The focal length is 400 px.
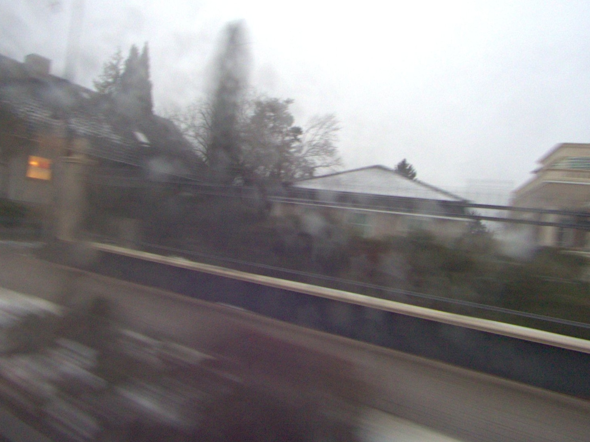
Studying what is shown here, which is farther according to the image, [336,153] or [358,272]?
[336,153]

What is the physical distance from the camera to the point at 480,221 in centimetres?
501

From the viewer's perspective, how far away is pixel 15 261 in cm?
763

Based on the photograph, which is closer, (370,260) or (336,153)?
(370,260)

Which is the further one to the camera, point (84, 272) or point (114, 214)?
point (114, 214)

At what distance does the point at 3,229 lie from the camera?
1082 cm

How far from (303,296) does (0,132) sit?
1130 centimetres

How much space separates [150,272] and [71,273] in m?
1.72

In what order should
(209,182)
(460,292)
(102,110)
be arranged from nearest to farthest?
(460,292)
(209,182)
(102,110)

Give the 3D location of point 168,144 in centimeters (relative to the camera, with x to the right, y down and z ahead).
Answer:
(-836, -487, 2593)

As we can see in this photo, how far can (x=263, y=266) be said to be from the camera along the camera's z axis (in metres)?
7.75

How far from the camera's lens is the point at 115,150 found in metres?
20.4

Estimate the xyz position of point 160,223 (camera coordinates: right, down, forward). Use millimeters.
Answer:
(-3867, 72, 11227)

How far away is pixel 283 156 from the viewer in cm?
1963

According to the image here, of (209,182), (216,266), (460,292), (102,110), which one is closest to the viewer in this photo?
(216,266)

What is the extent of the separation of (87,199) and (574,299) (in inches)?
373

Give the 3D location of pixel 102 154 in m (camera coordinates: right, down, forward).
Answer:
(-9.43, -3.13, 18.99)

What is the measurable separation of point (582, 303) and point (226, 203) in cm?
626

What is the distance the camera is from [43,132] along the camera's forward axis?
17.1 meters

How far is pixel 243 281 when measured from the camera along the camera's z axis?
6221mm

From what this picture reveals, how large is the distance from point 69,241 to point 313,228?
5.05 metres

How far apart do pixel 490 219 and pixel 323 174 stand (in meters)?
15.3

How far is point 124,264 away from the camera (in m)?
7.32
